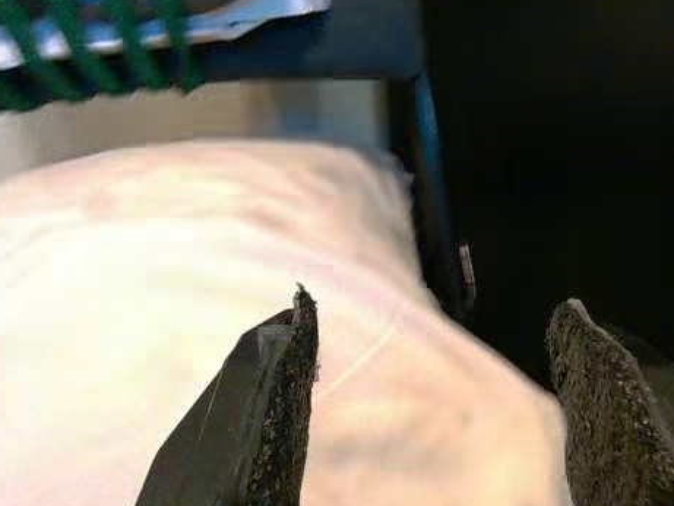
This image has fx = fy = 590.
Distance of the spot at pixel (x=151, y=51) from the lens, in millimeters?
Roughly 407 millimeters from the viewpoint.
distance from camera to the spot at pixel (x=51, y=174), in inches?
15.1 inches, roughly.
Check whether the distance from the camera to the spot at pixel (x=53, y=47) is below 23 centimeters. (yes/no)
no
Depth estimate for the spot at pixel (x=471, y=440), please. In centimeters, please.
About 20.9 centimeters from the camera.
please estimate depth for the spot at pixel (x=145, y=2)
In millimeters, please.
I'd say 385 millimeters.
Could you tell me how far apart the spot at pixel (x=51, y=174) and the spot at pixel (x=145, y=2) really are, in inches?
Around 4.9 inches, point to point.
